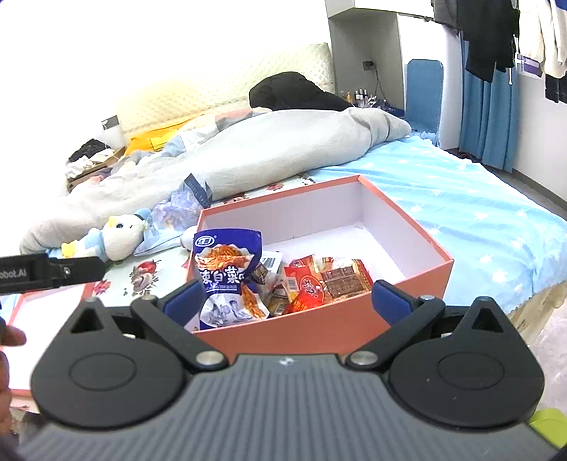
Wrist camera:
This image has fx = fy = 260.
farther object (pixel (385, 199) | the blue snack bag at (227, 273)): Pixel (385, 199).
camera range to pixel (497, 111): 60 inches.
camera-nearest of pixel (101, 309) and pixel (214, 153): Pixel (101, 309).
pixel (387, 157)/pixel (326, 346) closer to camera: Pixel (326, 346).
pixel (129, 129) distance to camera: 71 inches.
